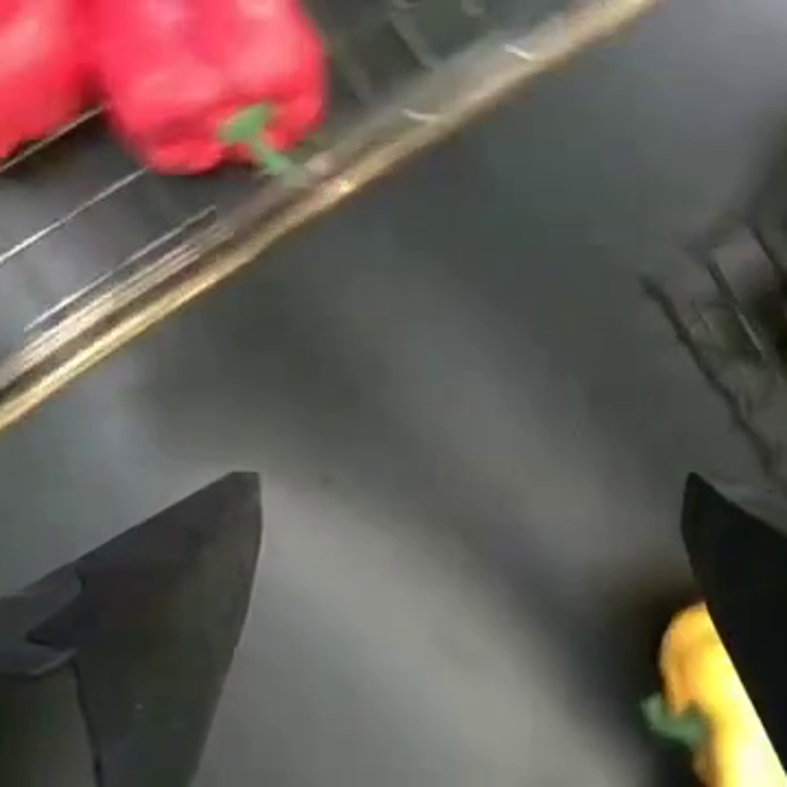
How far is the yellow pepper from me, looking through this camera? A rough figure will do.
The depth is 287 millimeters.

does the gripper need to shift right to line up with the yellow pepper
Yes.

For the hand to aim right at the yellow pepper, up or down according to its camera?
Shift down, then it points at the yellow pepper.

